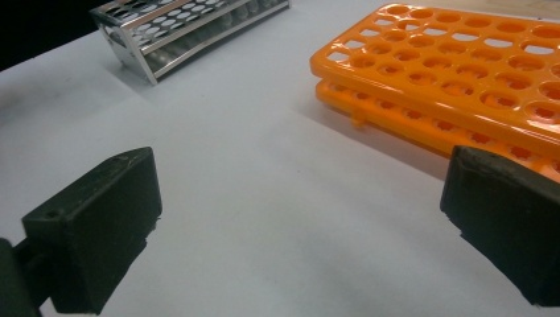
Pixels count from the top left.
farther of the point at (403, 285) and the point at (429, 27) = point at (429, 27)
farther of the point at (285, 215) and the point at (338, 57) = point at (338, 57)
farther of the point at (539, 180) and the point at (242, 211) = point at (242, 211)
